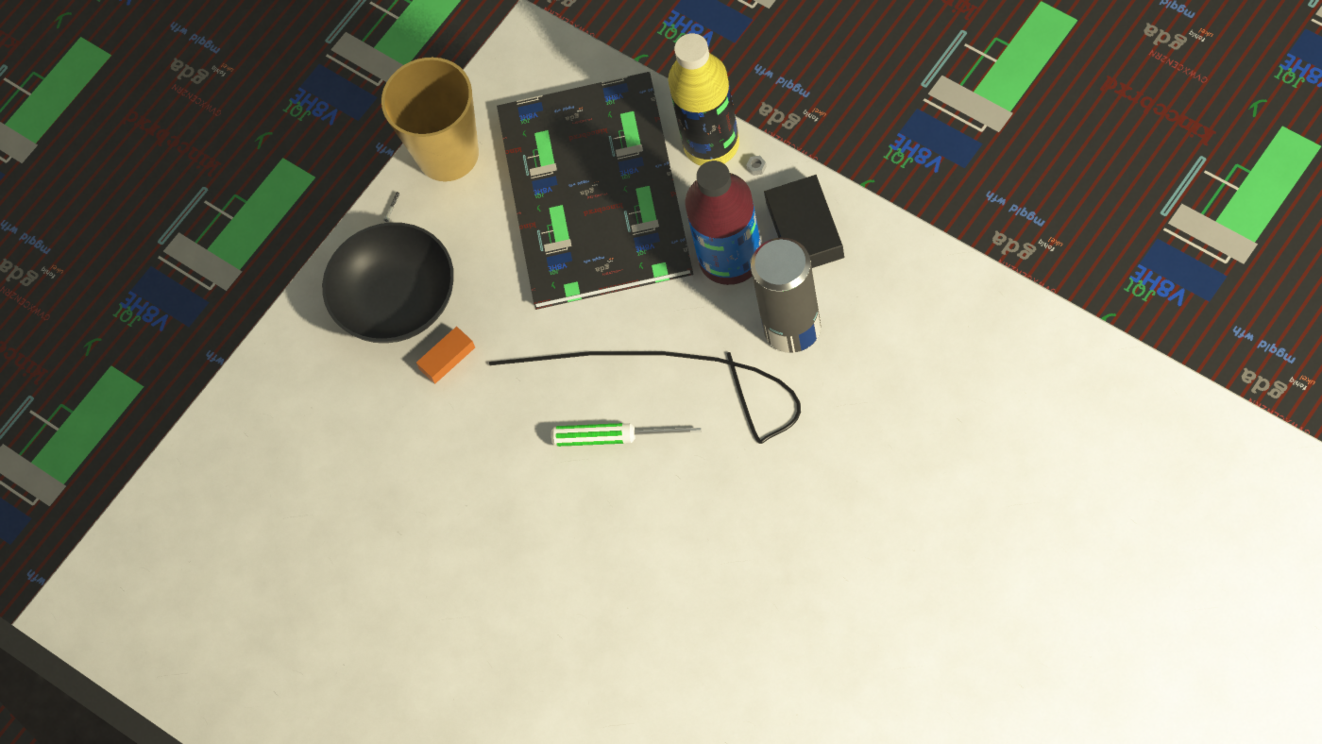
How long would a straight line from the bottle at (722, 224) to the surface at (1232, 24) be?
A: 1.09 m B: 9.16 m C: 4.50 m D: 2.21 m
A
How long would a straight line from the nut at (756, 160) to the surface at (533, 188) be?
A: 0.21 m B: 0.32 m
A
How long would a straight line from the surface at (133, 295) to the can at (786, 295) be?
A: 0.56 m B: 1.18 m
B
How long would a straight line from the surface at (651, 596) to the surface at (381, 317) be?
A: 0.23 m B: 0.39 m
B
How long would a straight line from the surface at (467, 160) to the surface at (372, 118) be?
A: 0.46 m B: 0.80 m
B
